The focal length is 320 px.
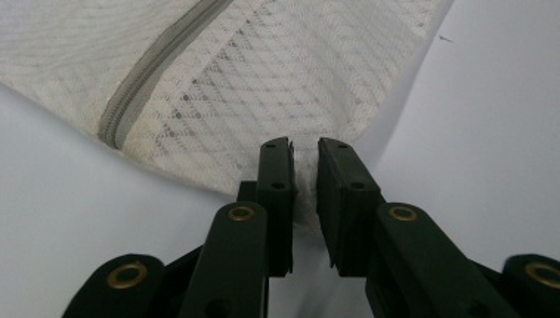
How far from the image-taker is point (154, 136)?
107mm

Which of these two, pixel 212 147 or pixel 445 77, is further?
pixel 445 77

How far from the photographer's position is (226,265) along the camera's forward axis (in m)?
0.058

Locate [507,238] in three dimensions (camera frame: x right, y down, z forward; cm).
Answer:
(7.5, 2.6, 10.3)

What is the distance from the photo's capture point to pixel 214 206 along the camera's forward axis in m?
0.102

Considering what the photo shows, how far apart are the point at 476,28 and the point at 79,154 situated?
0.169 m

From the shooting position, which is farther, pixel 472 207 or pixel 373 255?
pixel 472 207

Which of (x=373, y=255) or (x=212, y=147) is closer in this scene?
(x=373, y=255)

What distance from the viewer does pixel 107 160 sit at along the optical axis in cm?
12.0

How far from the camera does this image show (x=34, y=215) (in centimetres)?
11.3

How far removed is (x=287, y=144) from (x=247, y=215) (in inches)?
1.35

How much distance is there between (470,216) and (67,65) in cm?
16.6

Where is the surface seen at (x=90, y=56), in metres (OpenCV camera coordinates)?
(-0.080, -0.043, 0.136)

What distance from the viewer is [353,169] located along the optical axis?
0.083 metres

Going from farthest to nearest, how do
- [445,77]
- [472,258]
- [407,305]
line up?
1. [445,77]
2. [472,258]
3. [407,305]

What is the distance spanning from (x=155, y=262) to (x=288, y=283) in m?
0.052

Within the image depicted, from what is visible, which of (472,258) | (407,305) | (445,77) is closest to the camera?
(407,305)

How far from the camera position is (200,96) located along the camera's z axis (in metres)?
0.116

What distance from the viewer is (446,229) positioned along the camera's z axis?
10.5 cm

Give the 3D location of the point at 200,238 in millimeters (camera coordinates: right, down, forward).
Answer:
(-27, 27, 108)

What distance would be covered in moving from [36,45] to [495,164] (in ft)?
0.638

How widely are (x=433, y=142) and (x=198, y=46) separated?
0.328 feet

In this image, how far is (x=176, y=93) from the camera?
0.119m
